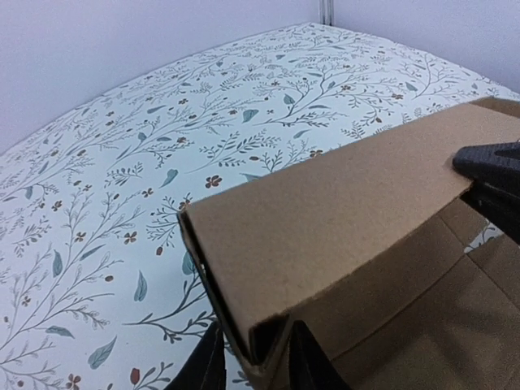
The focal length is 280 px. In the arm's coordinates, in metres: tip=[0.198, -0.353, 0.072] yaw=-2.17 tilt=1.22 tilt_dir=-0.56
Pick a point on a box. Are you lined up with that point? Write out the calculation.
Box: pixel (347, 241)
Where the gripper would land if lowered vertically: (258, 334)
Error right in the picture ≈ 0.026 m
Error up in the picture ≈ 0.009 m
Picture right, in the arm's axes = (cos(yaw), sin(yaw)) = (cos(-2.17), sin(-2.17)) = (-0.564, -0.826)
Picture up, in the arm's axes = (-sin(yaw), cos(yaw)) = (0.826, -0.564)
Move = error right * picture right + error up * picture up = 0.026 * (-0.564, -0.826) + 0.009 * (0.826, -0.564) = (-0.007, -0.027) m
New position = tip + move = (0.198, -0.353) + (-0.007, -0.027) = (0.191, -0.380) m
Length of the move = sqrt((-0.007)^2 + (-0.027)^2) = 0.028 m
Lined up (within 0.02 m)? 0.028 >= 0.02, so no
